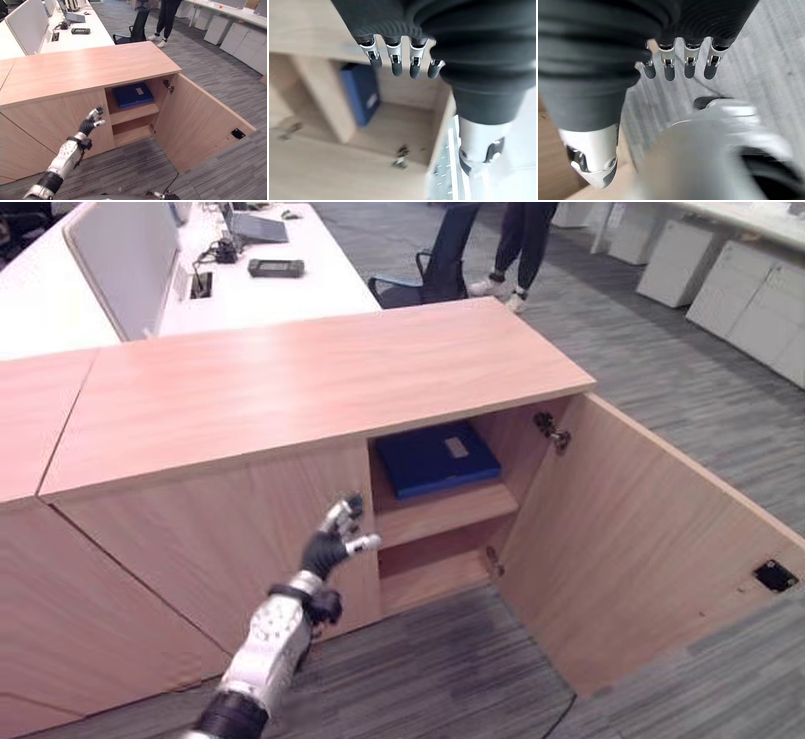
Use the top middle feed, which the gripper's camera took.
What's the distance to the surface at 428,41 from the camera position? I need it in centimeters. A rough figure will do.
20 centimeters
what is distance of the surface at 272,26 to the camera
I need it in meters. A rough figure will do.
0.26 meters
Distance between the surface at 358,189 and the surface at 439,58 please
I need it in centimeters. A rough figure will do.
54 centimeters
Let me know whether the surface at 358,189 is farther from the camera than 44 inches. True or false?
false
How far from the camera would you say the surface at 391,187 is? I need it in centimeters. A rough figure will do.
47 centimeters
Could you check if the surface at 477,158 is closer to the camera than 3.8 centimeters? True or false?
false
